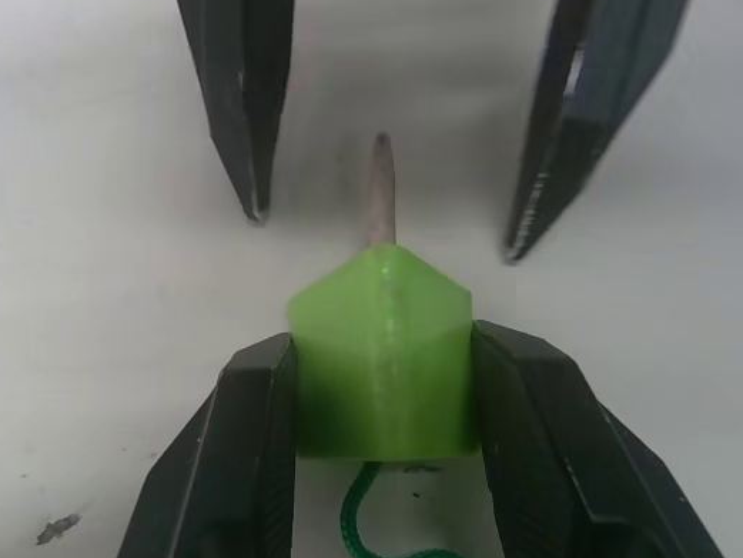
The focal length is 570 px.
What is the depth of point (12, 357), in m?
0.104
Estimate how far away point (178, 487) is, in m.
0.063
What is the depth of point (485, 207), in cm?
11.2
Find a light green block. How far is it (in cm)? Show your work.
Pixel: (381, 354)
Edges: (377, 246), (386, 463)
Span in pixels = √((386 - 377)² + (463 - 246)²) = 217 px
Real span ≈ 3.2 cm
Distance from the camera = focal length · real span / span in pixels = 570 · 3.2 / 217 = 8.4 cm
